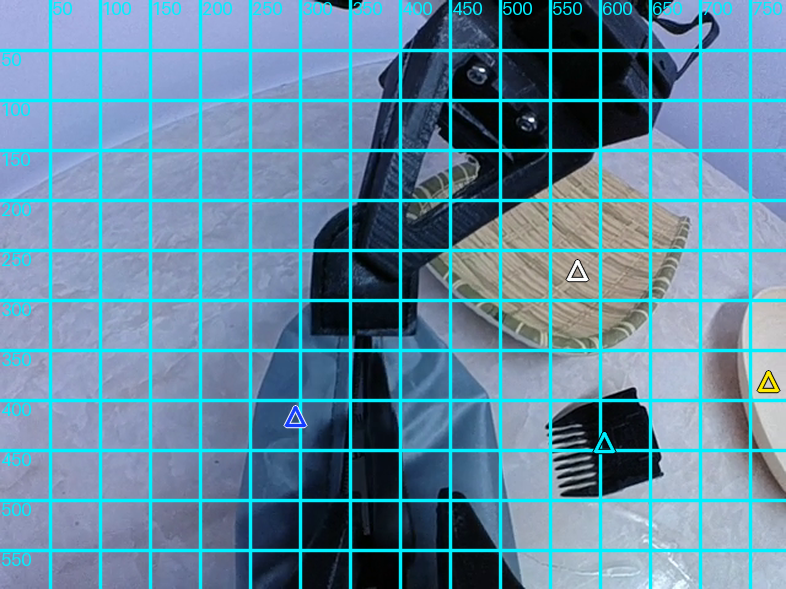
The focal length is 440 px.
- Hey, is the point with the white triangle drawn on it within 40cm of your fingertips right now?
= Yes
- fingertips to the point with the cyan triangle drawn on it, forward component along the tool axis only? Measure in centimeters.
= 8.0
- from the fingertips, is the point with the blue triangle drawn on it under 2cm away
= No
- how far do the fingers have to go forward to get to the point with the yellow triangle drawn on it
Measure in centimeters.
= 10.7
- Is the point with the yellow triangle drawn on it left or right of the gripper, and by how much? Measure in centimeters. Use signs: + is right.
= 25.9
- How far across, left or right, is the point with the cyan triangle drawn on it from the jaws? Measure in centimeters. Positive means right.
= 10.7
